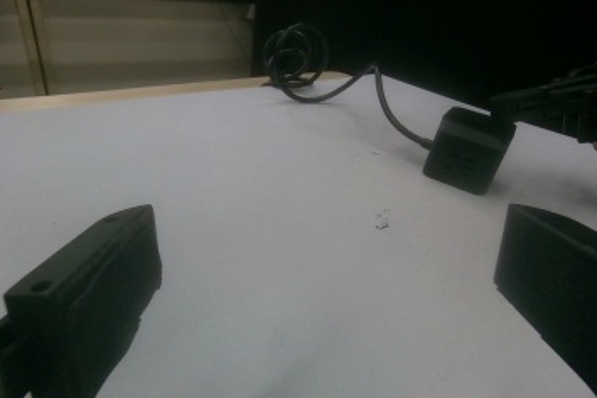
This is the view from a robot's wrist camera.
width of the adapter located at (469, 149)?
Approximately 5.7 centimeters
Depth reading at the adapter located at (469, 149)?
Approximately 31.3 centimeters
